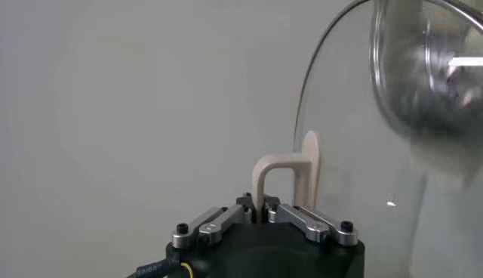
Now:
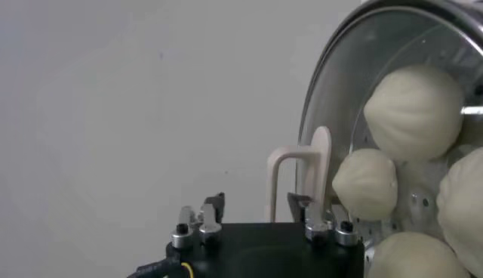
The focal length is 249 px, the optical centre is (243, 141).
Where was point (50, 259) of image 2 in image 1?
[131, 135]
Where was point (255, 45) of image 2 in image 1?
out of view
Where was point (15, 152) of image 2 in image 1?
[98, 38]
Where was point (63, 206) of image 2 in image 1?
[140, 88]
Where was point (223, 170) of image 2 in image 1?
[285, 51]
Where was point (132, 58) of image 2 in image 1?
out of view
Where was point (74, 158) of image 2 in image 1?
[147, 42]
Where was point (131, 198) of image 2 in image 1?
[198, 80]
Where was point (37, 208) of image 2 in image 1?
[118, 90]
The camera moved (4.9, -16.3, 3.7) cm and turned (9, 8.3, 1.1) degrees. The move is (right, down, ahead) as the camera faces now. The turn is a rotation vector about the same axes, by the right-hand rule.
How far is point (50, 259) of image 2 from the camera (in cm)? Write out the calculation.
In image 1: (131, 135)
Lens distortion: small
Corrected for the turn = (131, 135) rotated by (-9, -8.3, -1.1) degrees = (83, 178)
Shift in y = 178 - 259 = -81 px
Pixels from centre = 178 - 141 = 37 px
Depth = (focal length * move down - pixels from centre * move ahead) / shift = (249 * (-16.3) - 37 * 3.7) / (-81) = (-4058.7 - 136.9) / (-81) = -4195.6 / (-81) = 51.8 cm
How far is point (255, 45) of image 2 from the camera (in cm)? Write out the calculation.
In image 1: out of view, so can't triangulate
Estimated depth: about 48.8 cm
